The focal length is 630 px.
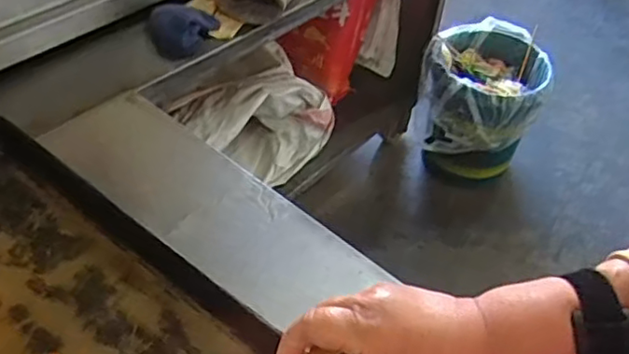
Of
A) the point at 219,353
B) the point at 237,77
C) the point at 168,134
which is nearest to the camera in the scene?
the point at 219,353

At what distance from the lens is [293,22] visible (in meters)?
1.167

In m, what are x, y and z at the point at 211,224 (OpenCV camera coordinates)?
(-0.120, 0.055, 0.730)

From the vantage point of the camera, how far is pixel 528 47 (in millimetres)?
1754

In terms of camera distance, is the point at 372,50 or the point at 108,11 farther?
the point at 372,50

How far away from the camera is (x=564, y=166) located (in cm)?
194.6

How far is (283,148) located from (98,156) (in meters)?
0.754

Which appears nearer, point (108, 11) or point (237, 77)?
point (108, 11)

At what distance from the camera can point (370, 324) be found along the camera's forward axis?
360mm

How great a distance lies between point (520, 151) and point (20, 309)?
1.651 metres

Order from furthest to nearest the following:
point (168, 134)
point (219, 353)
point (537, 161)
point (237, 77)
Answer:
1. point (537, 161)
2. point (237, 77)
3. point (168, 134)
4. point (219, 353)

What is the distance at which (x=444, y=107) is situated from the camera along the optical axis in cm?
159.0

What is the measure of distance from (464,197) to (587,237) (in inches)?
13.75

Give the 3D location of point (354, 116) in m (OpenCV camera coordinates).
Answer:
(0.117, -0.179, 1.844)

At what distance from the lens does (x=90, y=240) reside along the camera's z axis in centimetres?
69.1

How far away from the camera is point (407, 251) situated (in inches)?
63.65

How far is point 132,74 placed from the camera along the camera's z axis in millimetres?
1013

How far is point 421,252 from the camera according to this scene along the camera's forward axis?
1.620 m

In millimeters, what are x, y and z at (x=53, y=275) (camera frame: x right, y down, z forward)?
(-274, 103, 662)

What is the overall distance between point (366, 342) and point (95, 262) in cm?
41.0

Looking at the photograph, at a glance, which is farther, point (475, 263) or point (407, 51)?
point (407, 51)

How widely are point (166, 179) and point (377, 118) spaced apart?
3.853 feet

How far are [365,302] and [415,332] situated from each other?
34 mm
